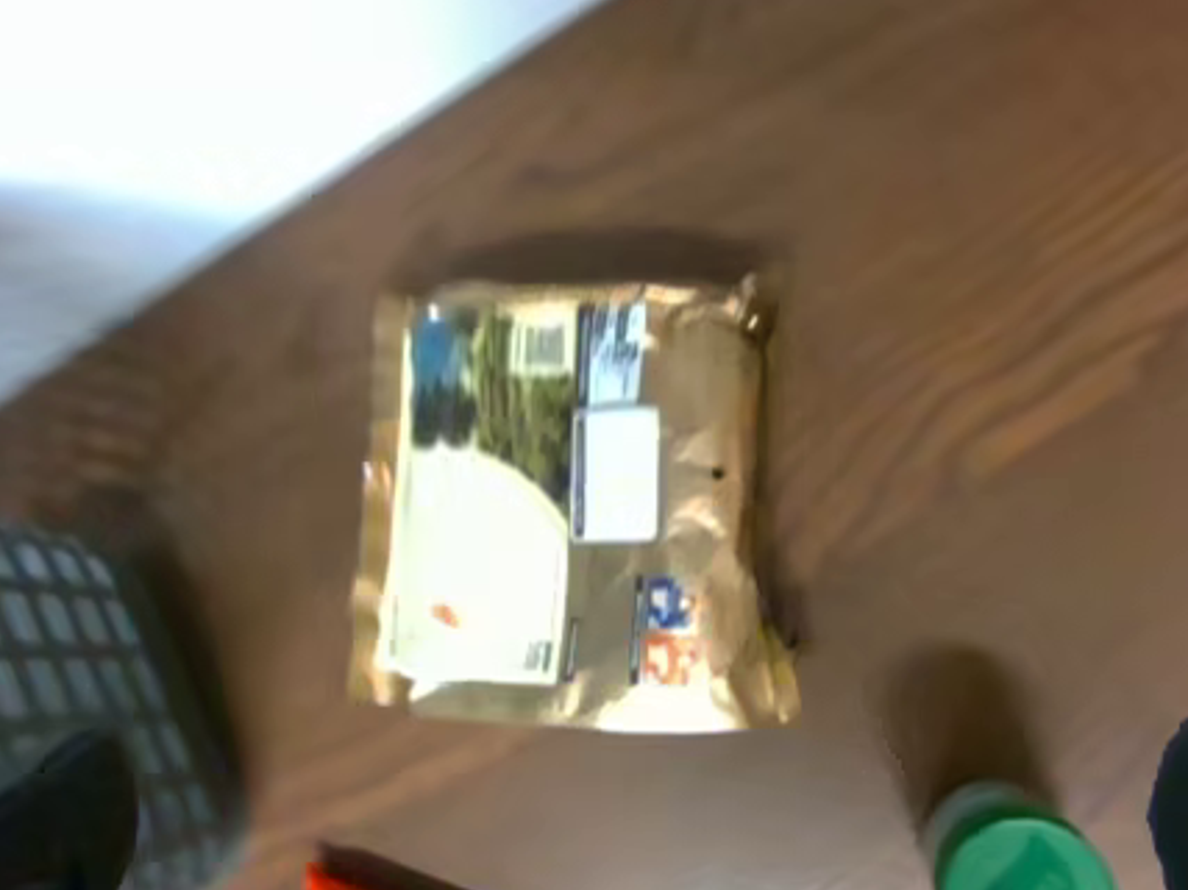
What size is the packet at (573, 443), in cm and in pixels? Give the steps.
Physical size: about 20.7 cm
Edges: (573, 285), (573, 724)
Size in the image = 724 - 285 = 439 px
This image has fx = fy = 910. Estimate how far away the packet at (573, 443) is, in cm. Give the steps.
Depth = focal length * physical size / size in the image = 910 * 20.7 / 439 = 42.9 cm
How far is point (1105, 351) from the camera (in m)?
0.446
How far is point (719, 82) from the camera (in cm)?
50.9
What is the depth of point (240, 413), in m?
0.541
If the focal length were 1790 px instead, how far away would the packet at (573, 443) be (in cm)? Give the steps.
Depth = focal length * physical size / size in the image = 1790 * 20.7 / 439 = 84.4 cm
